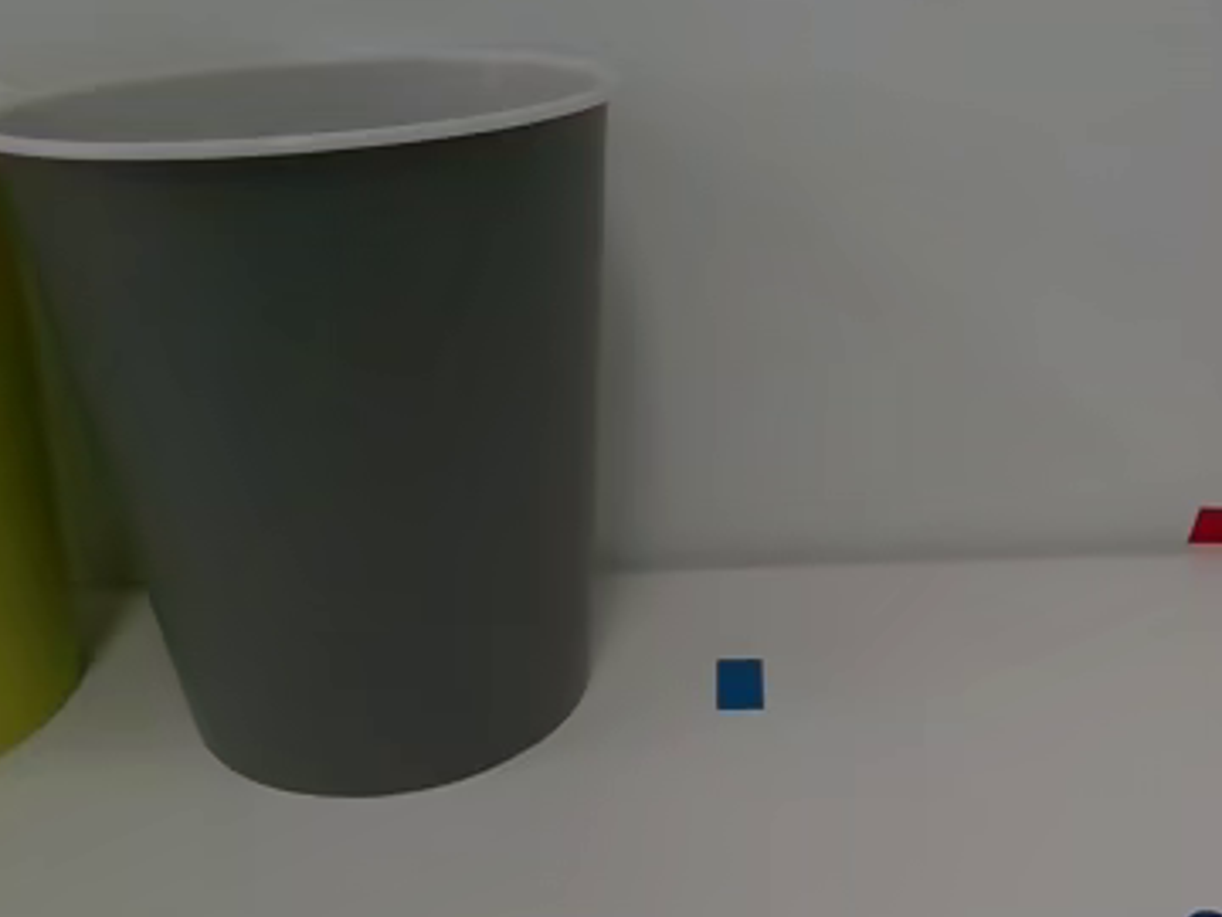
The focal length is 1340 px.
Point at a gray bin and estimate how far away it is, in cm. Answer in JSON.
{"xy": [344, 395], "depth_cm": 39.3}
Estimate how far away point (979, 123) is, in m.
0.54
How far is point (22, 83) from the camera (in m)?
0.53
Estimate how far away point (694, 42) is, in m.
0.52
